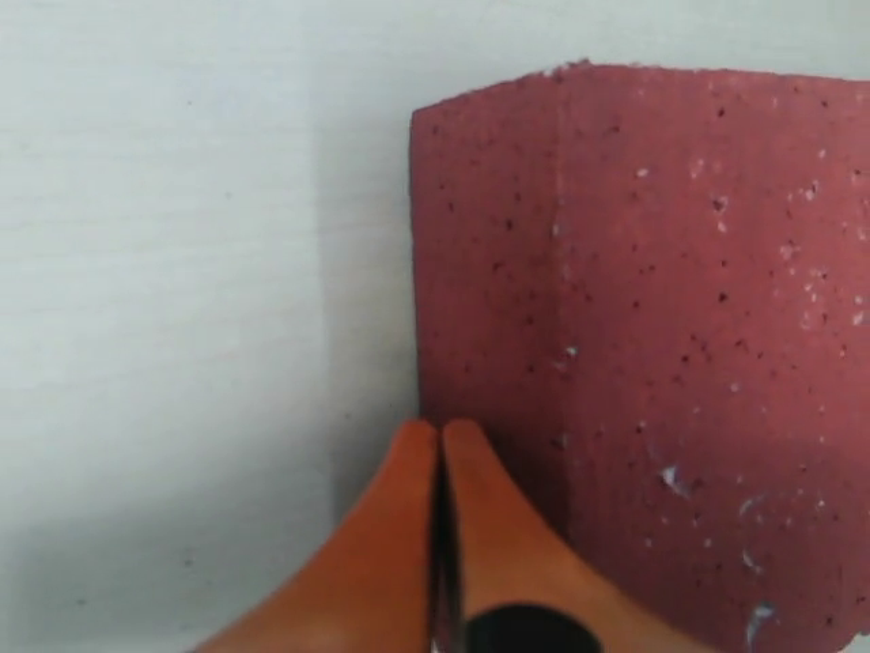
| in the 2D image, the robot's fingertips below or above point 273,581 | Above |
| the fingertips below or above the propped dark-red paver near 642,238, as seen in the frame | Below |
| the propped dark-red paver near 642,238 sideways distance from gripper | Right: 30 mm |
